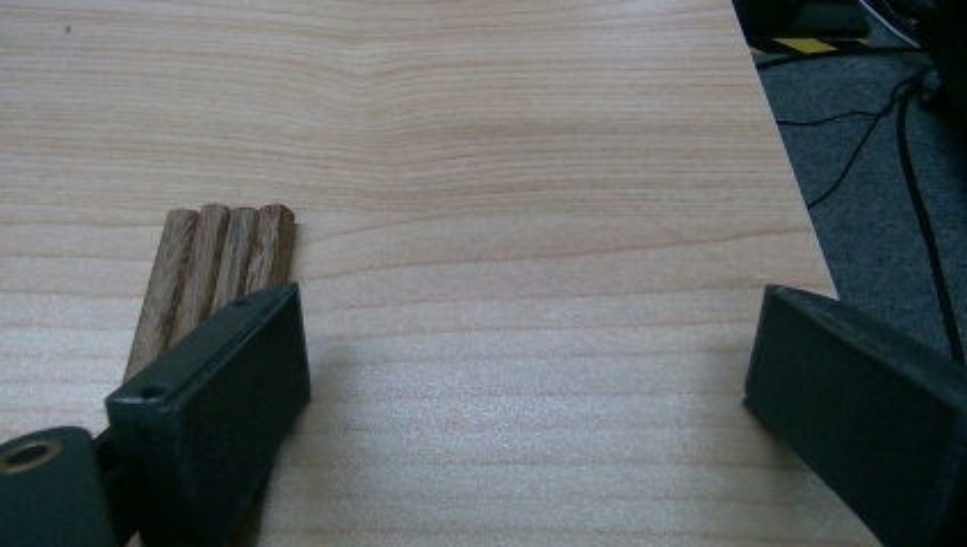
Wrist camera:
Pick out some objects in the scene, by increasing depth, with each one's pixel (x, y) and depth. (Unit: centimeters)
- brown wooden stick: [156, 320]; 10.2 cm
- brown wooden stick: [231, 281]; 10.4 cm
- brown wooden stick: [270, 263]; 10.6 cm
- brown wooden stick: [208, 240]; 10.9 cm

